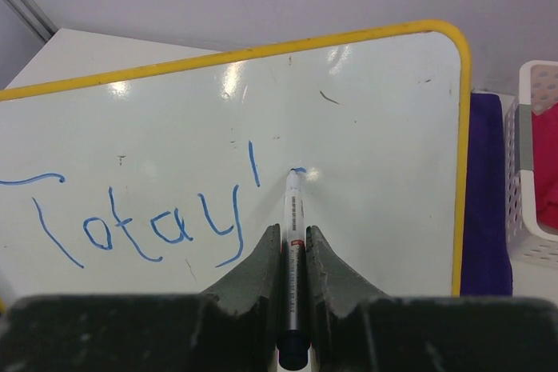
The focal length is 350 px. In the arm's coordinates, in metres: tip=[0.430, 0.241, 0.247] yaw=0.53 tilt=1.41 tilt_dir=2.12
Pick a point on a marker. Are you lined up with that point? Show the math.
Marker: at (293, 332)
Where the gripper would land if lowered straight down: (294, 232)
Offset right in the image: about 0.005 m
Offset up in the image: about -0.046 m
Image right, in the arm's axes = (cos(yaw), sin(yaw)) = (cos(0.53), sin(0.53)) = (0.863, 0.506)
Image up, in the arm's axes = (-sin(yaw), cos(yaw)) = (-0.506, 0.863)
Move = offset right * image right + offset up * image up = 0.005 * (0.863, 0.506) + (-0.046) * (-0.506, 0.863) = (0.028, -0.037) m
New position = tip + move = (0.430, 0.241) + (0.028, -0.037) = (0.458, 0.204) m
Distance to move = sqrt(0.028^2 + (-0.037)^2) = 0.046 m
Lined up (within 0.02 m)? 0.046 >= 0.02, so no
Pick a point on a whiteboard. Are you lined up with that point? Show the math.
Whiteboard: at (126, 171)
Where the gripper would land if lowered straight down: (294, 232)
Offset right in the image: about -0.110 m
Offset up in the image: about 0.061 m
Image right, in the arm's axes = (cos(yaw), sin(yaw)) = (cos(0.53), sin(0.53)) = (0.863, 0.506)
Image up, in the arm's axes = (-sin(yaw), cos(yaw)) = (-0.506, 0.863)
Move = offset right * image right + offset up * image up = -0.110 * (0.863, 0.506) + 0.061 * (-0.506, 0.863) = (-0.126, -0.003) m
New position = tip + move = (0.430, 0.241) + (-0.126, -0.003) = (0.304, 0.238) m
Distance to move = sqrt((-0.126)^2 + (-0.003)^2) = 0.126 m
Lined up (within 0.02 m)? 0.126 >= 0.02, so no
